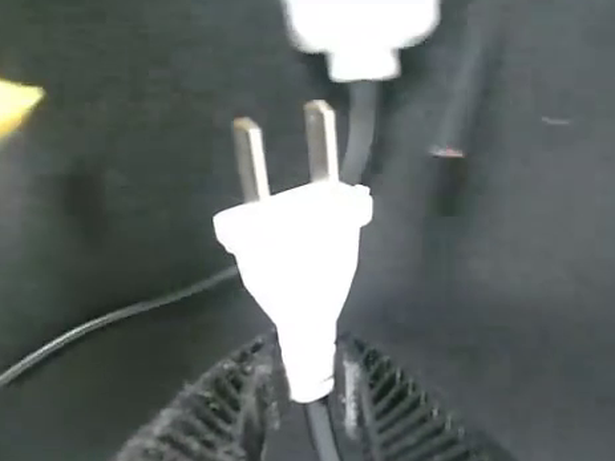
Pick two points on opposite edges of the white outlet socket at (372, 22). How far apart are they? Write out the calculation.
Physical span: about 3.3 cm
Edge pixels: (286, 22), (437, 22)
Apparent span = 437 - 286 = 151 px
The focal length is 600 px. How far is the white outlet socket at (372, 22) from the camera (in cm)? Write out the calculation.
Distance = focal length * physical span / apparent span = 600 * 3.3 / 151 = 13.1 cm
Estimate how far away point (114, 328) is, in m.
0.162
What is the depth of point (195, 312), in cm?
16.1
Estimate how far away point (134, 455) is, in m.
0.090
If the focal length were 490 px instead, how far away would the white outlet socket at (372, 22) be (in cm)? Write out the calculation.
Distance = focal length * physical span / apparent span = 490 * 3.3 / 151 = 10.7 cm
